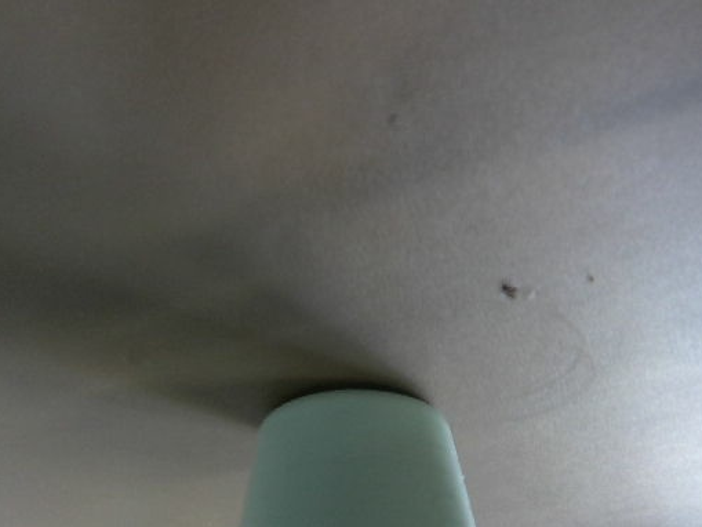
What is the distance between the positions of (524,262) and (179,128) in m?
0.073

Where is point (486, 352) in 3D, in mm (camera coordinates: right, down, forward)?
(34, 22, 162)

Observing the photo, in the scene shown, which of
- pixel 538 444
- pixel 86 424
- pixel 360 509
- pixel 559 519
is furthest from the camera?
pixel 559 519

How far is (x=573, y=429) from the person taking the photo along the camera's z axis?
206 millimetres

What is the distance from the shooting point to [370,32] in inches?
3.42

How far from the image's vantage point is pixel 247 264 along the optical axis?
0.422 feet

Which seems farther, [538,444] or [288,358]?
[538,444]

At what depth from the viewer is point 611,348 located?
16.1 centimetres

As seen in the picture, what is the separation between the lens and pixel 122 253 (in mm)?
125

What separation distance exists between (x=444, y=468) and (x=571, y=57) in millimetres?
113

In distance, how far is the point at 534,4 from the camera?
0.277 feet

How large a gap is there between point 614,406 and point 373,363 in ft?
0.256

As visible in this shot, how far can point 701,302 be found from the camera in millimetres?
145

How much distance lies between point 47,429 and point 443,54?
6.83 inches

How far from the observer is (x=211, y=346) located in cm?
15.7

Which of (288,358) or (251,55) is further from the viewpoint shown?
(288,358)

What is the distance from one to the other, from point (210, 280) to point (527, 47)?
7.7cm

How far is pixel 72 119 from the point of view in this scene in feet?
0.319

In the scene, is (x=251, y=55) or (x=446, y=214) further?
(x=446, y=214)

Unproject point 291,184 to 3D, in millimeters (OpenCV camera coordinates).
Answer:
(-10, -14, 110)

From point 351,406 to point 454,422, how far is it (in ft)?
0.147

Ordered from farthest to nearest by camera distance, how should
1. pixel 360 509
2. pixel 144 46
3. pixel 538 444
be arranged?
1. pixel 538 444
2. pixel 360 509
3. pixel 144 46

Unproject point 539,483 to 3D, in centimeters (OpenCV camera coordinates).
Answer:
(7.4, 8.6, 25.1)
